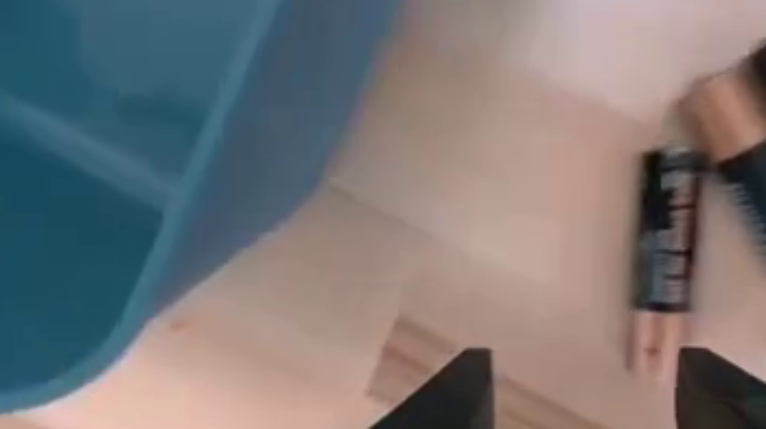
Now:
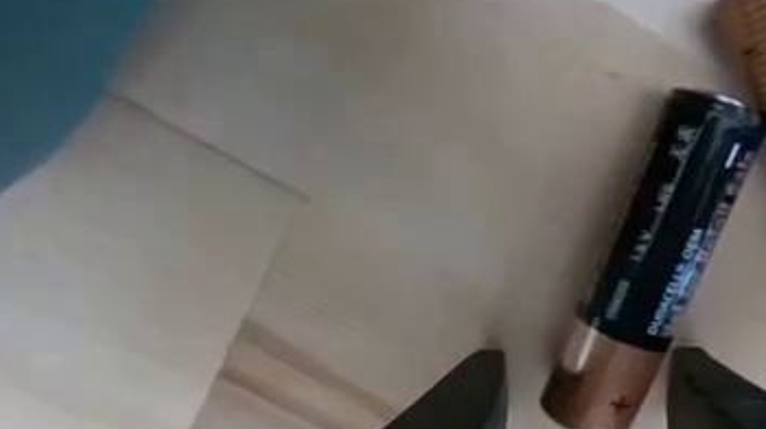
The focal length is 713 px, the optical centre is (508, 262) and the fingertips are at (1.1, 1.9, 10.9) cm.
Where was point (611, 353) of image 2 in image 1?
[638, 318]
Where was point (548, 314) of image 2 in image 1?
[596, 298]
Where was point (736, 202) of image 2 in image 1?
[712, 220]
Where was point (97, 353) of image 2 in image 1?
[311, 343]
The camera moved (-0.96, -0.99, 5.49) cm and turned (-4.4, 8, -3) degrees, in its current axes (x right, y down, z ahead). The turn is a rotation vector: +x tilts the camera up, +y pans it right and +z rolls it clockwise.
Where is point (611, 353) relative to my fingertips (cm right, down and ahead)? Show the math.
Same point in image 1: (638, 318)
Lens distortion: small
Without the rotation = (638, 318) rotated by (4.4, -8, 3) degrees = (535, 267)
Disparity in y = 267 − 353 = -86 px
Pixels from centre = 267 − 262 = 5 px
Depth = (focal length × move down − pixels from centre × move ahead) ÷ disparity = (713 × (-0.99) − 5 × 5.49) ÷ (-86) = (-705.87 − 27.45) ÷ (-86) = -733.32 ÷ (-86) = 8.5 cm
Right of the camera = (x − centre x) × depth ÷ focal length = (611 − 508) × 8.5 ÷ 713 = 1.2 cm
Down from the camera = (y − centre y) × depth ÷ focal length = (353 − 262) × 8.5 ÷ 713 = 1.1 cm
From the fingertips = (right, down, depth) − fingertips = (1.2, 1.1, 8.5) − (1.1, 1.9, 10.9) = (0.1, -0.8, -2.4) cm
Between the fingers? maybe
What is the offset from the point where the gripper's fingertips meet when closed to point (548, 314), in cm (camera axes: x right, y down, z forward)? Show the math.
Same point in image 1: (596, 298)
Lens distortion: small
Without the rotation = (596, 298) rotated by (4.4, -8, 3) degrees = (495, 245)
Disparity in y = 245 − 314 = -69 px
Pixels from centre = 245 − 262 = -17 px
Depth = (focal length × move down − pixels from centre × move ahead) ÷ disparity = (713 × (-0.99) − (-17) × 5.49) ÷ (-69) = (-705.87 − (-93.33)) ÷ (-69) = -612.54 ÷ (-69) = 8.9 cm
Right of the camera = (x − centre x) × depth ÷ focal length = (548 − 508) × 8.9 ÷ 713 = 0.5 cm
Down from the camera = (y − centre y) × depth ÷ focal length = (314 − 262) × 8.9 ÷ 713 = 0.6 cm
From the fingertips = (right, down, depth) − fingertips = (0.5, 0.6, 8.9) − (1.1, 1.9, 10.9) = (-0.6, -1.3, -2.0) cm
Between the fingers? no
